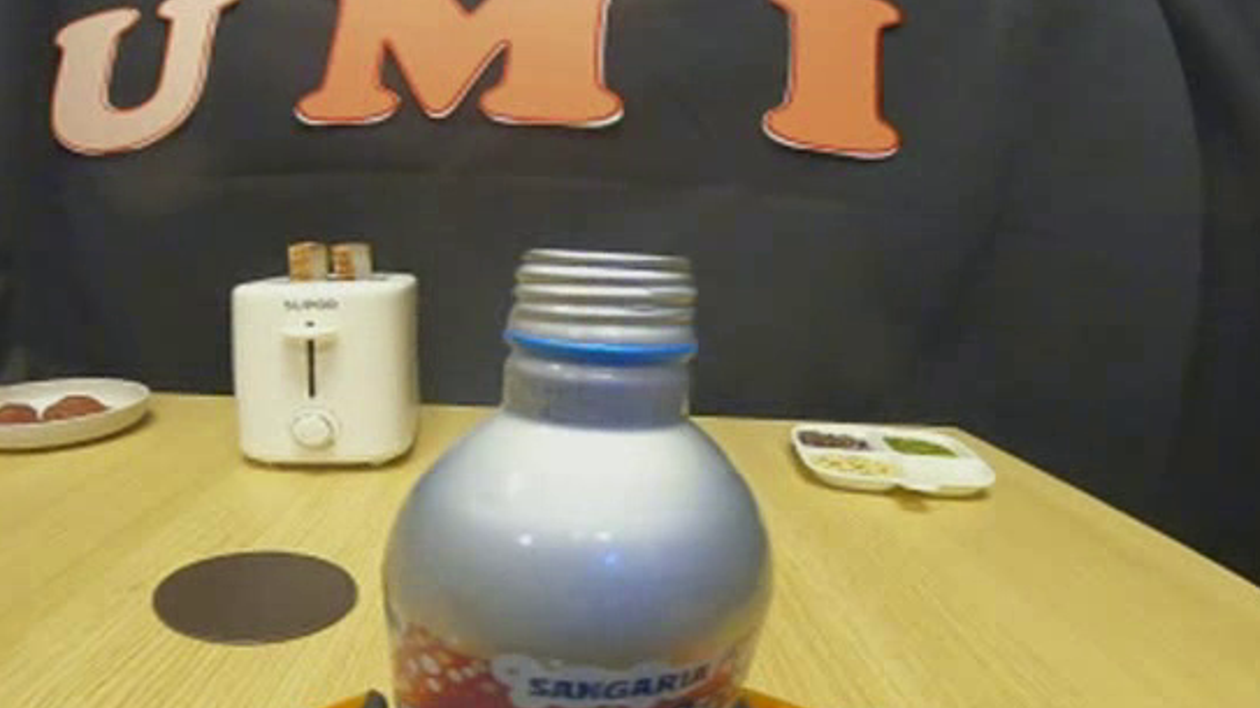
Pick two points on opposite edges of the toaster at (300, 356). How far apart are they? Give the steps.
Physical size ≈ 15.5 cm
Edge pixels: (233, 356), (416, 356)
Apparent size = 416 - 233 = 183 px
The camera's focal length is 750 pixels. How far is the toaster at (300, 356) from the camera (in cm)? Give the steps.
Distance = focal length · physical size / apparent size = 750 · 15.5 / 183 = 63.5 cm
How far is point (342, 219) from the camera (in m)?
0.847
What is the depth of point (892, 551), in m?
0.453
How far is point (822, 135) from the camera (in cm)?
77.1
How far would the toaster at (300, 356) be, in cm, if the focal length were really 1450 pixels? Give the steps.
Distance = focal length · physical size / apparent size = 1450 · 15.5 / 183 = 122.8 cm
